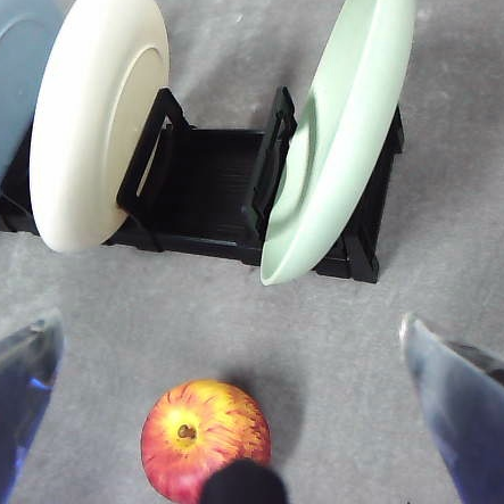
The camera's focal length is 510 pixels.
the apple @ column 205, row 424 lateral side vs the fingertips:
Left
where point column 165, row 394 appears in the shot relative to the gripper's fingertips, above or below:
Below
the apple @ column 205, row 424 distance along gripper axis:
110 mm
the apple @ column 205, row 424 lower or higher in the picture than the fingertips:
Lower
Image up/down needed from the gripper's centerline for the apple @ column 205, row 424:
Down
